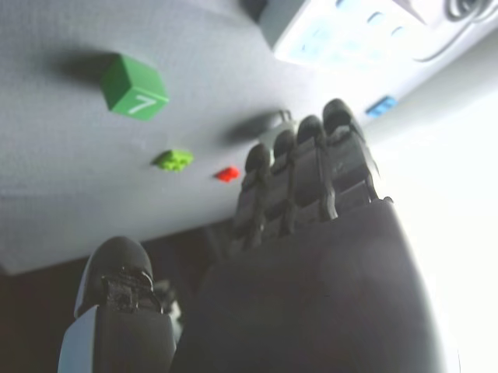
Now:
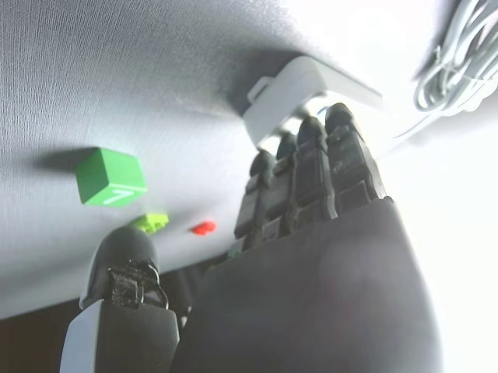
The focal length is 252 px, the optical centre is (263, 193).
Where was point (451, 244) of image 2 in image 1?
[485, 188]
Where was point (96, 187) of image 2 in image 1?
[120, 89]
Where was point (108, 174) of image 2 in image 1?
[130, 77]
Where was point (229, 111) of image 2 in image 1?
[243, 15]
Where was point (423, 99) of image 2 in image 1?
[454, 6]
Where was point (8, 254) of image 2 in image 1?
[51, 185]
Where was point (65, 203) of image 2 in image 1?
[95, 126]
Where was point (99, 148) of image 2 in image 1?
[119, 55]
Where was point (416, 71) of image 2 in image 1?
out of view
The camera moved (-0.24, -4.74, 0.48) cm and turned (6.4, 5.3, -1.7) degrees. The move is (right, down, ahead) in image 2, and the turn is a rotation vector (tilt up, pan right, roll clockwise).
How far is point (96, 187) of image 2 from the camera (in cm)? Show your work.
In image 1: (120, 89)
Lens distortion: small
With the camera's turn undone = (120, 89) rotated by (-6.4, -5.3, 1.7) degrees = (97, 111)
Disparity in y = 111 - 187 = -76 px
Pixels from centre = 111 - 193 = -82 px
Depth = (focal length * move down - pixels from centre * move ahead) / disparity = (252 * (-4.74) - (-82) * 0.48) / (-76) = (-1194.48 - (-39.36)) / (-76) = -1155.12 / (-76) = 15.2 cm
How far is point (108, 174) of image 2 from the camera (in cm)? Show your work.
In image 1: (130, 77)
Lens distortion: small
With the camera's turn undone = (130, 77) rotated by (-6.4, -5.3, 1.7) degrees = (109, 100)
Disparity in y = 100 - 174 = -74 px
Pixels from centre = 100 - 193 = -93 px
Depth = (focal length * move down - pixels from centre * move ahead) / disparity = (252 * (-4.74) - (-93) * 0.48) / (-74) = (-1194.48 - (-44.64)) / (-74) = -1149.84 / (-74) = 15.5 cm
